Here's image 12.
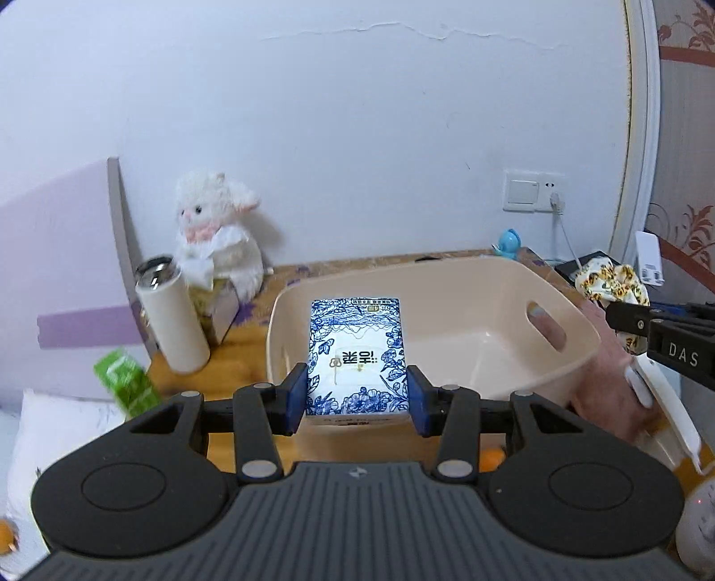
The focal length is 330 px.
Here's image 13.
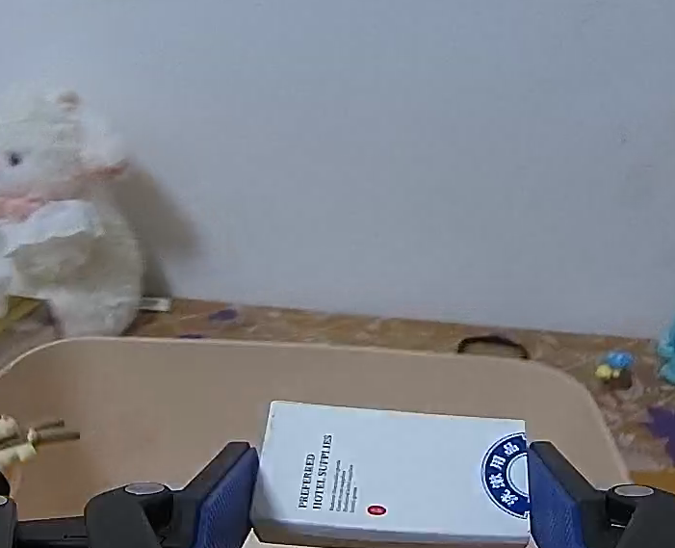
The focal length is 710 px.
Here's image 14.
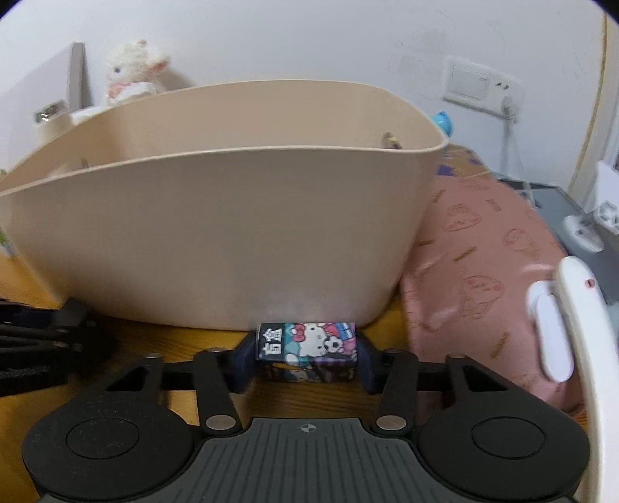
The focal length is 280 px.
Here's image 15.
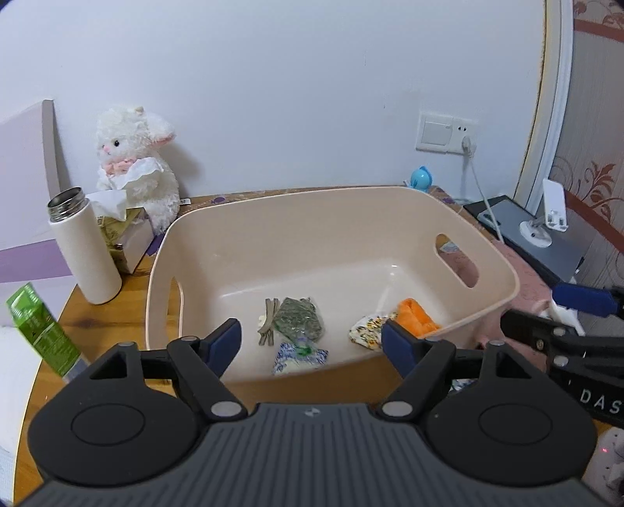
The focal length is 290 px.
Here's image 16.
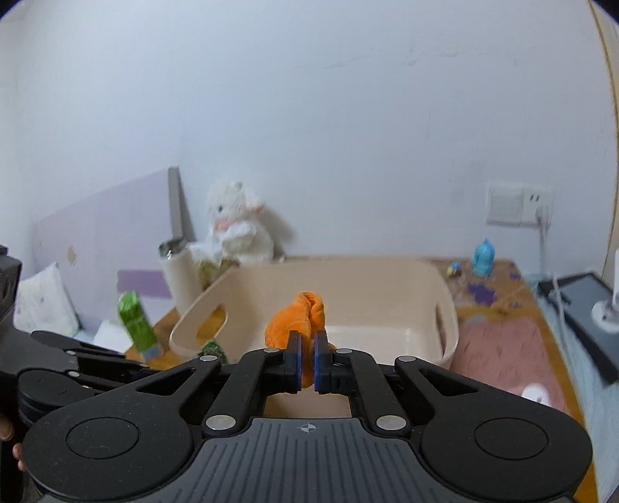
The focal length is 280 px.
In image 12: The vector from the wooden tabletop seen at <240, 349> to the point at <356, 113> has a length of 43.9 cm.
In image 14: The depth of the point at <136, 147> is 26.2 cm.
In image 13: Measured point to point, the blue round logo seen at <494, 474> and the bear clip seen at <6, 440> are 14.5 cm apart.
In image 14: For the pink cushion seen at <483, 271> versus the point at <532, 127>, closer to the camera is the pink cushion seen at <483, 271>.
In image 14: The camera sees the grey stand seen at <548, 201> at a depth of 40.8 cm.
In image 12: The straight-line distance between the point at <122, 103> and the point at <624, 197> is 119.7 cm.
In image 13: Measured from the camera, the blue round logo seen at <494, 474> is 13.6 cm away.
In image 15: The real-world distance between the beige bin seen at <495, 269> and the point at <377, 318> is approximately 13.5 cm.
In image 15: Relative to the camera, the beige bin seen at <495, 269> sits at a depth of 23.9 cm.
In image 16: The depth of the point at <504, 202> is 51.4 cm.
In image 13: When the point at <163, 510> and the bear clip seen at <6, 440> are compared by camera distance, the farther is the bear clip seen at <6, 440>.
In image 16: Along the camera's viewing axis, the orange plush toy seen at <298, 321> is 13.7 cm out.
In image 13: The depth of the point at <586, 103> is 55.6 cm.
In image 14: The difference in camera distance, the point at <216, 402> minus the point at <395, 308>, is -12.6 cm.
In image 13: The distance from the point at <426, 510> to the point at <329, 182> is 51.5 cm.
